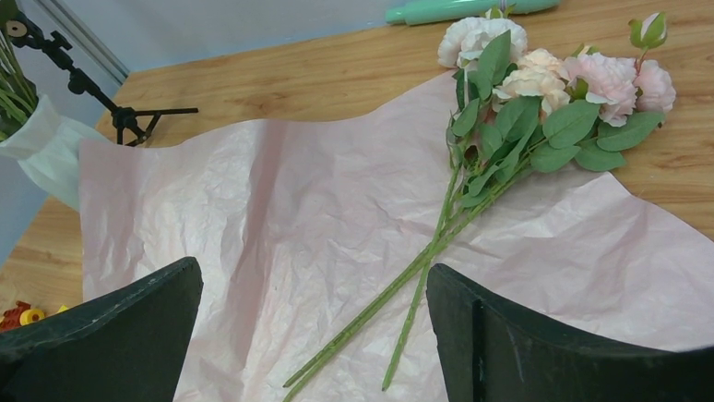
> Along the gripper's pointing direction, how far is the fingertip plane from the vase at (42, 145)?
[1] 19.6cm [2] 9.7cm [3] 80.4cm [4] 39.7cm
1
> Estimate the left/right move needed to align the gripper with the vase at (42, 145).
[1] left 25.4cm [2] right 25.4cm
1
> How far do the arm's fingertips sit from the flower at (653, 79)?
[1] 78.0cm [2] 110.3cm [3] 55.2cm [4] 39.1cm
4
